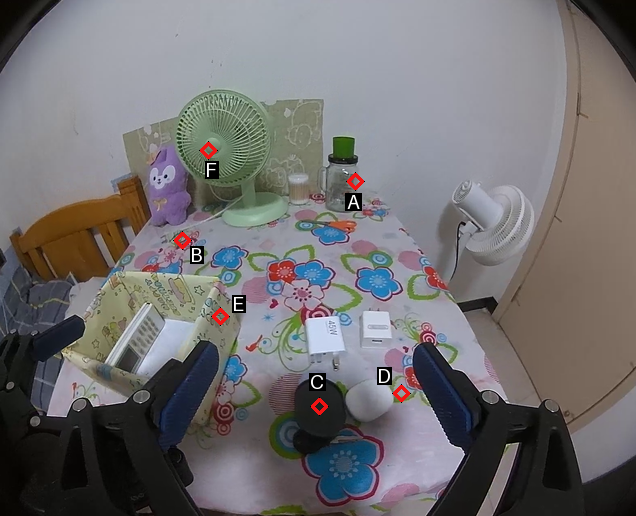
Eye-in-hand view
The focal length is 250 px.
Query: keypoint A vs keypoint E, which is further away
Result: keypoint A
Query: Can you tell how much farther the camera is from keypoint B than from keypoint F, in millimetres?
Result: 115
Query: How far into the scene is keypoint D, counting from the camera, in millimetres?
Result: 254
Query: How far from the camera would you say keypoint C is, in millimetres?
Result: 228
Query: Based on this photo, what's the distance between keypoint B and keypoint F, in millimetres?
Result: 231
